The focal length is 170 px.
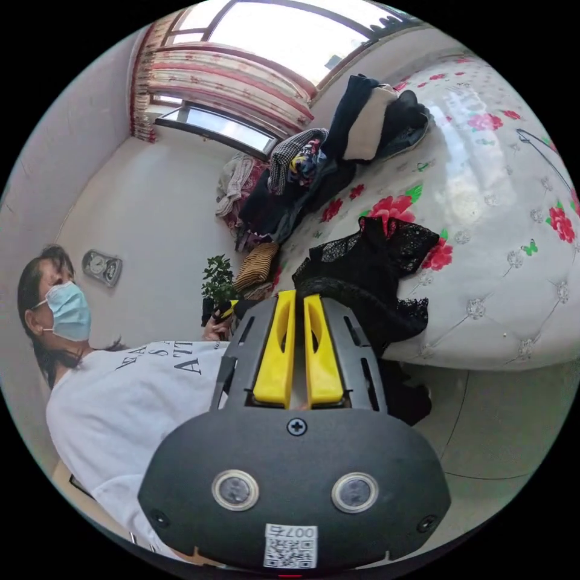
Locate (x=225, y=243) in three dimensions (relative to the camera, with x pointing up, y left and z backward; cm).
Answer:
(61.9, 78.0, -187.3)

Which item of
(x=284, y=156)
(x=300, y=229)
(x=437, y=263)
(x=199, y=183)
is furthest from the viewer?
(x=199, y=183)

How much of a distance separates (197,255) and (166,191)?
98.7 centimetres

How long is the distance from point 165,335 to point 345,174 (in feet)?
6.907

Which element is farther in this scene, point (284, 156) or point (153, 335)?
point (153, 335)

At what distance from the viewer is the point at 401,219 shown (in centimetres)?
41.7

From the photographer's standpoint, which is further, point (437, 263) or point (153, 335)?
point (153, 335)

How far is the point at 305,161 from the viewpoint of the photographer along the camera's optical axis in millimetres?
672

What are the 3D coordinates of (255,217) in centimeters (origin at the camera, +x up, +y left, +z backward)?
(56.0, 25.8, -113.9)

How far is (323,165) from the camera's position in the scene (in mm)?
698

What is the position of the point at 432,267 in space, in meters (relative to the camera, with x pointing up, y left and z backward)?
(0.062, -0.317, -0.302)

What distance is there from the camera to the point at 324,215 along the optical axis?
88.7 centimetres

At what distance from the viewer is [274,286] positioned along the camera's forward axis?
115.3 cm

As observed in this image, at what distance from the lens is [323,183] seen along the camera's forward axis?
2.664ft

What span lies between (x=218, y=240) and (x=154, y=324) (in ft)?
3.913

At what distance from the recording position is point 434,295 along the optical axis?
28.3cm

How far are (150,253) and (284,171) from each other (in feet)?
5.492

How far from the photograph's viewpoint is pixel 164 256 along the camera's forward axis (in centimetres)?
154.1

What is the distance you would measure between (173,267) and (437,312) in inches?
82.16

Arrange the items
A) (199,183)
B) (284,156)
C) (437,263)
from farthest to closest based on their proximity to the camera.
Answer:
(199,183), (284,156), (437,263)

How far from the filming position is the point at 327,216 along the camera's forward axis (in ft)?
2.786

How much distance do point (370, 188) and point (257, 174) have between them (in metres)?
1.492

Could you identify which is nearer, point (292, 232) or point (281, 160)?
point (281, 160)
